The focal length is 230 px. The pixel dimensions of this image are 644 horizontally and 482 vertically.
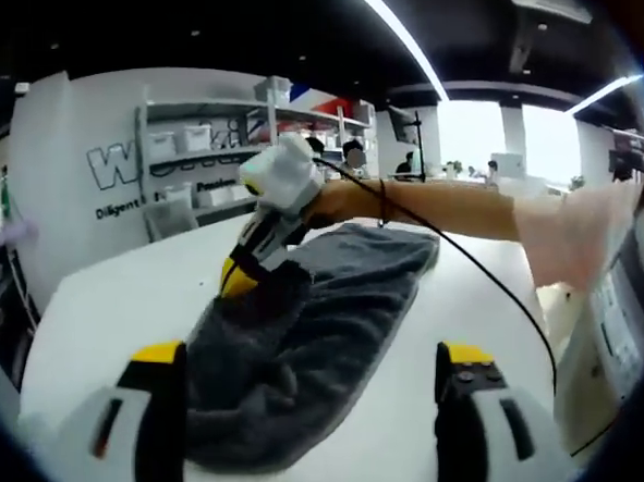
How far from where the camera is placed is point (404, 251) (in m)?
0.465

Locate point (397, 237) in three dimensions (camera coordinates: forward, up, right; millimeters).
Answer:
(558, 8, 190)

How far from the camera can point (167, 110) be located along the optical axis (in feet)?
5.284

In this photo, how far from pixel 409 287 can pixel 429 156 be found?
18.913 ft

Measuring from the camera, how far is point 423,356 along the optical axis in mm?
210

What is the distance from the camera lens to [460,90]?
3842 millimetres

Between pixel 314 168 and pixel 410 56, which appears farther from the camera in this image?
pixel 410 56

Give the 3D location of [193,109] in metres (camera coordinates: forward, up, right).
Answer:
(1.862, 1.408, -1.373)

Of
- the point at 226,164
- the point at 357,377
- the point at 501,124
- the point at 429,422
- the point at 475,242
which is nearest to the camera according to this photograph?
the point at 429,422

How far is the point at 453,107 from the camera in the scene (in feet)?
13.813

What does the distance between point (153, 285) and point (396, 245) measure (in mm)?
561

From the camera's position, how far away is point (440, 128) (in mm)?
4621

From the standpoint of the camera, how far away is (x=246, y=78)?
2.649 metres

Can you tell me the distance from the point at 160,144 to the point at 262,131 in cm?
171.2

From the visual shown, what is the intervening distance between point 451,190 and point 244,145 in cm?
314.0

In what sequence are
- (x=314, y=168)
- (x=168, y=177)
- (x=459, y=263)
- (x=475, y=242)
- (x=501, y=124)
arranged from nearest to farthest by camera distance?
(x=314, y=168) → (x=459, y=263) → (x=475, y=242) → (x=168, y=177) → (x=501, y=124)

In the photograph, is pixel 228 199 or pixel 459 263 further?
pixel 228 199

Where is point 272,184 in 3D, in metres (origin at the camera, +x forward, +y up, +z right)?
(0.217, 0.056, -0.048)

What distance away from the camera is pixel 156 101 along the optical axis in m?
1.336

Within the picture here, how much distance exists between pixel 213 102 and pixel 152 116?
699mm

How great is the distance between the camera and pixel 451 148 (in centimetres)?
458.0

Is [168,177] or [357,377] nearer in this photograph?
[357,377]

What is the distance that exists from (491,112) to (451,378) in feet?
20.200
